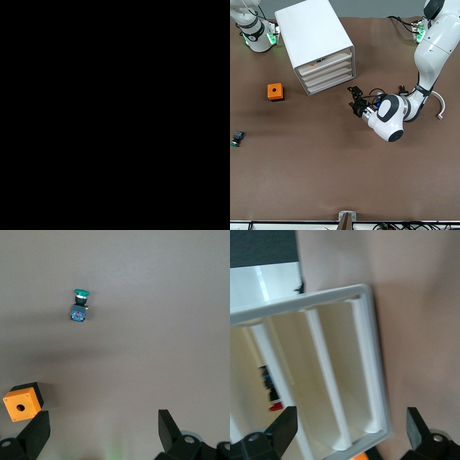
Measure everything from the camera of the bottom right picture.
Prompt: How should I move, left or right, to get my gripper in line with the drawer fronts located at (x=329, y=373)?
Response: Pretty sure it's left.

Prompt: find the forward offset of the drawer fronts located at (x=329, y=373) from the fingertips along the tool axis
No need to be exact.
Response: The drawer fronts located at (x=329, y=373): 11 cm.

